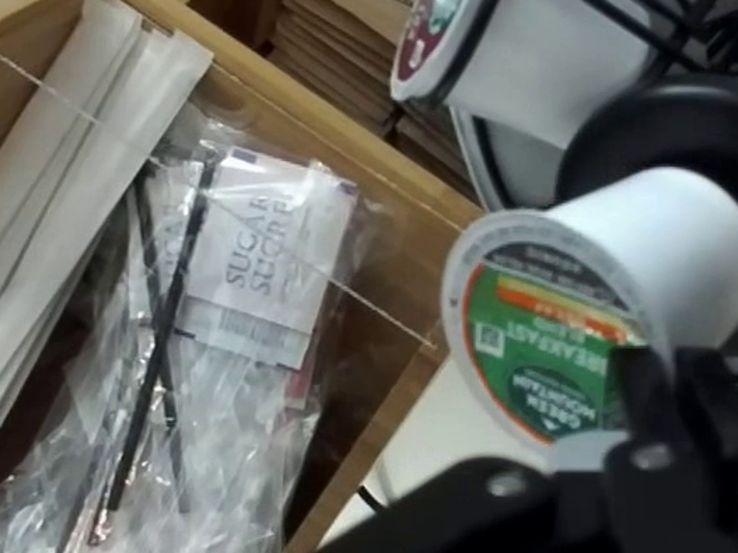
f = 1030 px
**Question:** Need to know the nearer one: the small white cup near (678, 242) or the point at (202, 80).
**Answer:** Should be the small white cup near (678, 242).

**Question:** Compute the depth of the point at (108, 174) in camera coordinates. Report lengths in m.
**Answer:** 0.34 meters from the camera.

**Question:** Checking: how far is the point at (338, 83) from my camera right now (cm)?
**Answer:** That's 44 centimeters.

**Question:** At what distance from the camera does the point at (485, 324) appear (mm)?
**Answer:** I'd estimate 192 millimeters.

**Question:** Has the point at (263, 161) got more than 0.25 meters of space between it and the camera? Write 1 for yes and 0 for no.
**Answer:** 1

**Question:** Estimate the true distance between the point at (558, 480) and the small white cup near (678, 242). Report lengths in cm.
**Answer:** That's roughly 6 centimeters.

